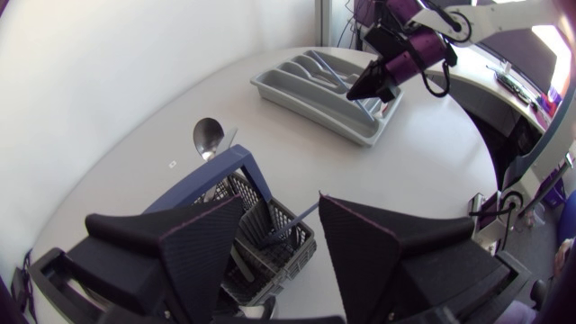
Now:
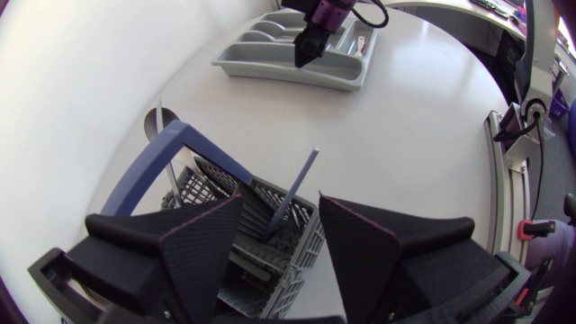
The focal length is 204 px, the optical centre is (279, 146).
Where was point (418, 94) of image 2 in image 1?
[420, 164]
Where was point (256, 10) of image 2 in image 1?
[299, 38]
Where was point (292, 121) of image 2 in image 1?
[307, 159]
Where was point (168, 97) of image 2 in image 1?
[199, 97]
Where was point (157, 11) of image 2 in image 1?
[212, 12]
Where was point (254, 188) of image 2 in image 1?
[269, 206]
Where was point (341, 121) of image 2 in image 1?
[348, 170]
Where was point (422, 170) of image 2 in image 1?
hidden
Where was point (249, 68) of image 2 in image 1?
[283, 99]
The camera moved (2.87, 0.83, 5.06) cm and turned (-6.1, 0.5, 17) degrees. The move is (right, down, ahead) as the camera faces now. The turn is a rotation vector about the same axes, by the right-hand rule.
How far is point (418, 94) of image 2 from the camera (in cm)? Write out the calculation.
Match in image 1: (420, 164)
Lens distortion: too large to triangulate
Depth ≈ 31.5 cm
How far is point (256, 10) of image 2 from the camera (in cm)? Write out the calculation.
Match in image 1: (299, 38)
Lens distortion: too large to triangulate
Depth ≈ 92.1 cm
